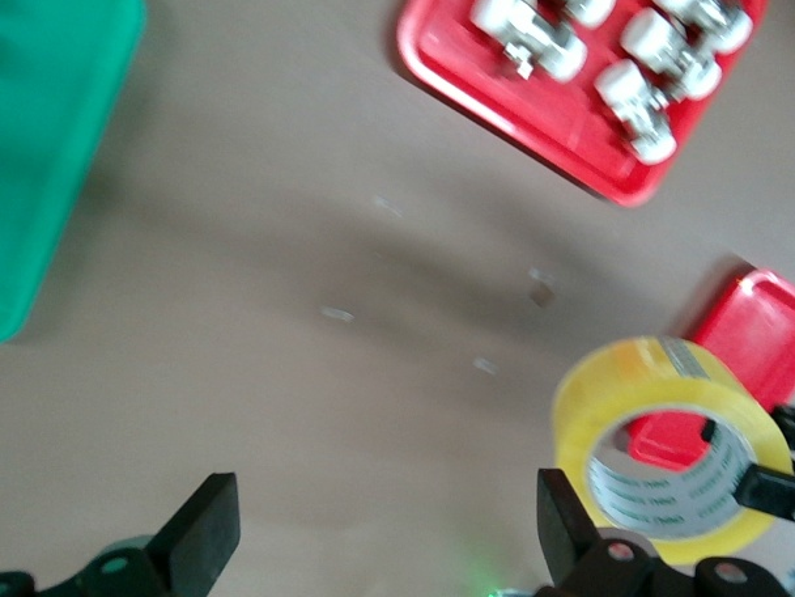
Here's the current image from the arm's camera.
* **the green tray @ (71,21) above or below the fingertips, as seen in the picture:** Above.
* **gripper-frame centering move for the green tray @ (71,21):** Left by 25.2 cm, up by 24.1 cm.
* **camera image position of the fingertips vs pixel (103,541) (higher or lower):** Higher.
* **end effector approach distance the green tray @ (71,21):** 23.2 cm.
